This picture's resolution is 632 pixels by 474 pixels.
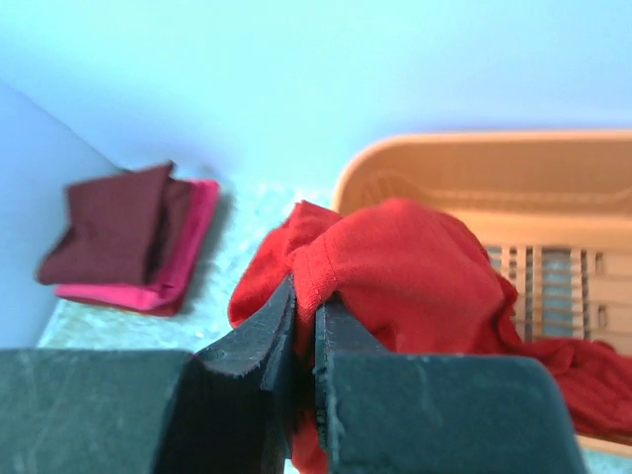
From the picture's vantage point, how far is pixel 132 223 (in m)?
0.596

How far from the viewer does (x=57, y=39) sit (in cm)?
48.3

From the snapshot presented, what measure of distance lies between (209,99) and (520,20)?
1.213 feet

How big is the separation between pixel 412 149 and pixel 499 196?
0.135 m

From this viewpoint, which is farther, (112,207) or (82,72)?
(112,207)

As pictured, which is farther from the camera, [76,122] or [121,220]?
[76,122]

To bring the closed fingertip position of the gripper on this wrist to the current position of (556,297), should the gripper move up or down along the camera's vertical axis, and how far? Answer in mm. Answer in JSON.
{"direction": "down", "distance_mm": 55}

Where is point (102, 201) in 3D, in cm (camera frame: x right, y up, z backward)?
(-37.9, 5.7, -66.0)

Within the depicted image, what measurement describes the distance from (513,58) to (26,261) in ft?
2.730

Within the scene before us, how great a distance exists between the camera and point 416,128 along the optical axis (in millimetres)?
445

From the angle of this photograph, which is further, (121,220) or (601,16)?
(121,220)

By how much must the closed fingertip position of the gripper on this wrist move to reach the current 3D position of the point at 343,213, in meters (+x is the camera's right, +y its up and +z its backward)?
(0.027, 0.042, -0.278)

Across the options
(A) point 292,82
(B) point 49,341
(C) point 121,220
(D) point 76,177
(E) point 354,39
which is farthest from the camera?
(D) point 76,177

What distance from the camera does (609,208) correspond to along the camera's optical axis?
17.67 inches

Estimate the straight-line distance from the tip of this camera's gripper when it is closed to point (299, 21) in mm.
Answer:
293

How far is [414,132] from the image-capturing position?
17.78 inches

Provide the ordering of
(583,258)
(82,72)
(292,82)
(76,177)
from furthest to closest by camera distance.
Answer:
(76,177)
(82,72)
(583,258)
(292,82)

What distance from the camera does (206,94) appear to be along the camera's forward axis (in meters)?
0.501

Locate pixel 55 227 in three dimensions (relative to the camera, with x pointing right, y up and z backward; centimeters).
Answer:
(-52.3, 1.5, -75.1)

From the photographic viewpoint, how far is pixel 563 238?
47.4cm

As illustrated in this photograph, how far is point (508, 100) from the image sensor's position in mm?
366

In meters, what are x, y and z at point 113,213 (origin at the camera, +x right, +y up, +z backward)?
(-0.345, 0.035, -0.633)

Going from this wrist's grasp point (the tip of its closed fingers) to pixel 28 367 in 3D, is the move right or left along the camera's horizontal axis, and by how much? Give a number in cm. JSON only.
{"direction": "left", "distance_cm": 2.0}

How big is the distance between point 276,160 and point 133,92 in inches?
8.78

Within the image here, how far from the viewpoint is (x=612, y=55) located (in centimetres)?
29.7

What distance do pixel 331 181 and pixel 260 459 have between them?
569 millimetres

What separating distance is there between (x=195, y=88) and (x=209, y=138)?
0.122 metres
